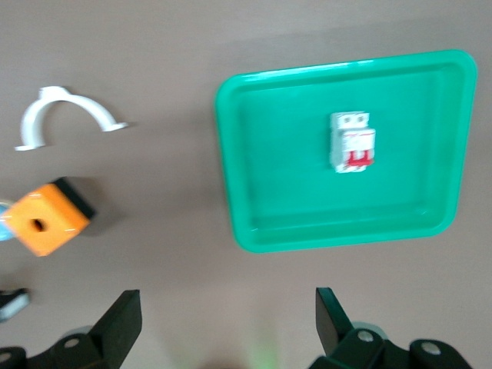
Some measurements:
Reaching the white curved bracket means the fingers travel 24.4 centimeters to the left, 15.4 centimeters up and 24.9 centimeters forward.
The green tray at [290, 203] is positioned to the gripper's right.
The forward offset of the green tray from the gripper's fingertips along the gripper's pointing direction is 30.0 centimeters.
